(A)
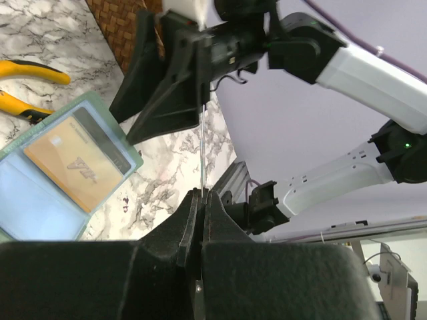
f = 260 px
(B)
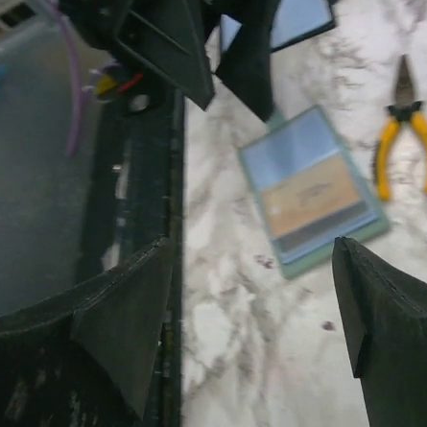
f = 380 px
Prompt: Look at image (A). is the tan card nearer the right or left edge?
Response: left

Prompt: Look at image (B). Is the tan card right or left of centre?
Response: right

